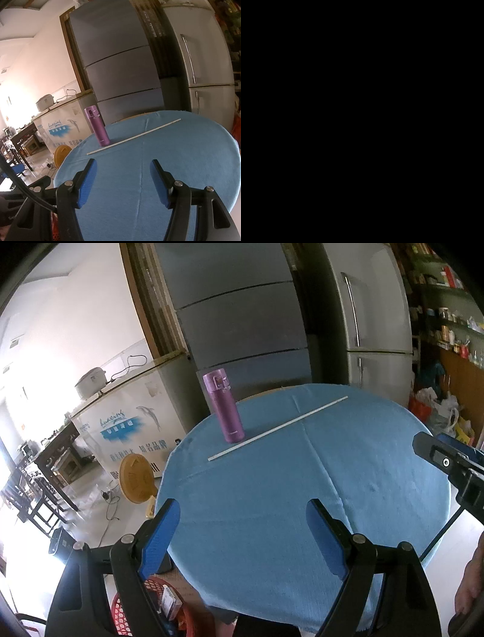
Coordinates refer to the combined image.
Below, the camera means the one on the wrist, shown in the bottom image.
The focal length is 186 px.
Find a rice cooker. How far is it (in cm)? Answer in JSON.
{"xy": [90, 382], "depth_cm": 98.5}
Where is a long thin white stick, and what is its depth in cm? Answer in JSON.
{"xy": [276, 428], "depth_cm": 55.6}
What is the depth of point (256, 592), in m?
0.227
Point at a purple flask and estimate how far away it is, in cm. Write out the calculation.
Pixel: (224, 408)
Edges: (214, 410), (235, 403)
Apparent size = √((235 − 214)² + (410 − 403)²) = 22 px
Physical size ≈ 6.2 cm
Distance from the camera = focal length × physical size ÷ apparent size = 186 × 6.2 ÷ 22 = 52.4 cm
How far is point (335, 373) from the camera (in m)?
1.051
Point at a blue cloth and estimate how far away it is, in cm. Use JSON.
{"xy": [348, 500], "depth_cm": 30.7}
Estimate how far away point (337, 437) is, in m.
0.455
